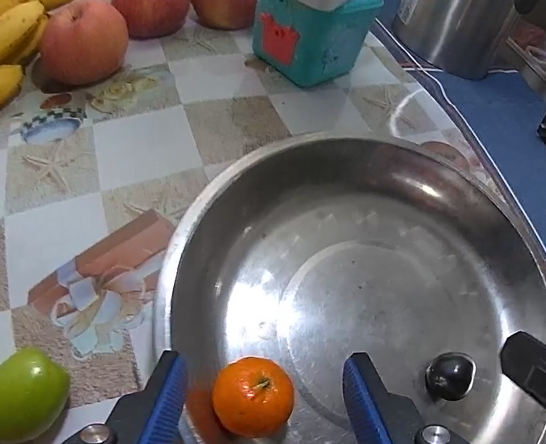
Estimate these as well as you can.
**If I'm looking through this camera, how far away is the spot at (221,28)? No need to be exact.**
about 34 cm

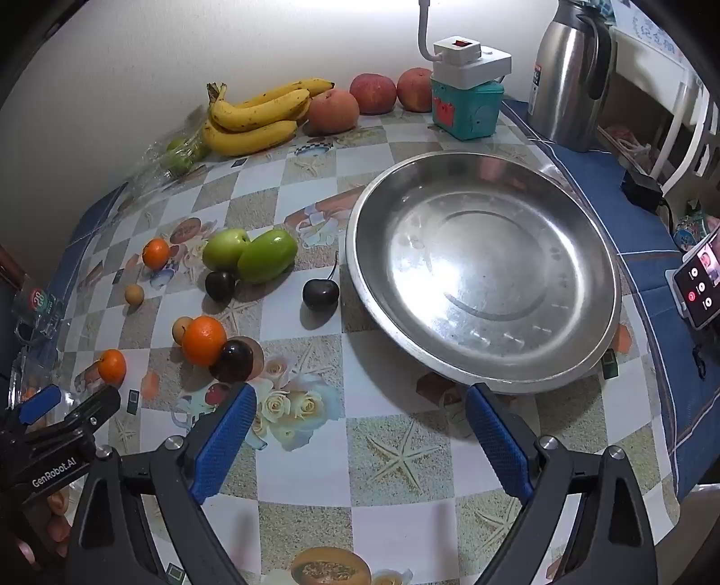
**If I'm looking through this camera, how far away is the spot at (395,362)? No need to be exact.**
about 19 cm

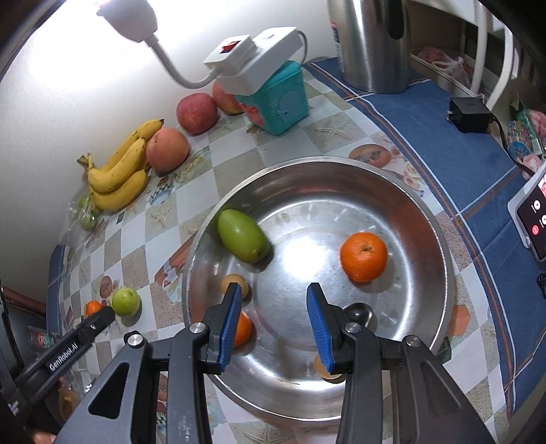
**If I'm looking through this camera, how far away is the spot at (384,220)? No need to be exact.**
about 17 cm

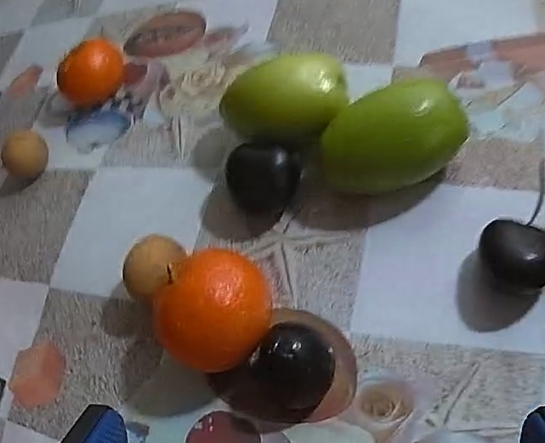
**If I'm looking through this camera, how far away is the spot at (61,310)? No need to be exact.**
about 21 cm

